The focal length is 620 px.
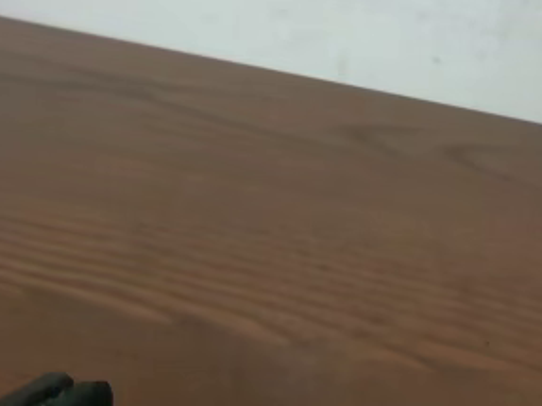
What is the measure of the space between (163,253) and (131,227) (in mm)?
32

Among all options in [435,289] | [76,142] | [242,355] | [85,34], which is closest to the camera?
[242,355]

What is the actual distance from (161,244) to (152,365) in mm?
93

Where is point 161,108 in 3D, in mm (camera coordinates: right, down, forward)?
(-87, -78, 529)

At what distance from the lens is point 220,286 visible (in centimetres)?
35.5

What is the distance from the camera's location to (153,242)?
0.384 metres

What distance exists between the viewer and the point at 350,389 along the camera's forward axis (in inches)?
11.67

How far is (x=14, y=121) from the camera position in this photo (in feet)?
1.611

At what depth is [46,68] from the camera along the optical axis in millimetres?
575

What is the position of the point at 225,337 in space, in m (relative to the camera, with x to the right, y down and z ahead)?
(-0.022, 0.068, 0.323)

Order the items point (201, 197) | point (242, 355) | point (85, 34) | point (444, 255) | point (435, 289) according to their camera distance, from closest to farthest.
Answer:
1. point (242, 355)
2. point (435, 289)
3. point (444, 255)
4. point (201, 197)
5. point (85, 34)

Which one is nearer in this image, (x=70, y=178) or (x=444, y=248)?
(x=444, y=248)

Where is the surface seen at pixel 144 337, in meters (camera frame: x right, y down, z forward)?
(-0.061, 0.066, 0.321)

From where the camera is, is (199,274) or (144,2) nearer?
(199,274)

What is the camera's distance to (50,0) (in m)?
0.638

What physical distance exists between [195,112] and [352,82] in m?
0.167

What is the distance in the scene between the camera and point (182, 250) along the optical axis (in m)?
0.378

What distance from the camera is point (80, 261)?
0.366 metres

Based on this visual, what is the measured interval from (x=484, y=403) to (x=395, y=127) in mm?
297

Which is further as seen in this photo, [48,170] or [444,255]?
[48,170]

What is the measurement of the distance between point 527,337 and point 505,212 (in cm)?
13.1

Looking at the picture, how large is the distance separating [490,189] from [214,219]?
21.5cm

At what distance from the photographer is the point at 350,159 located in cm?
48.5
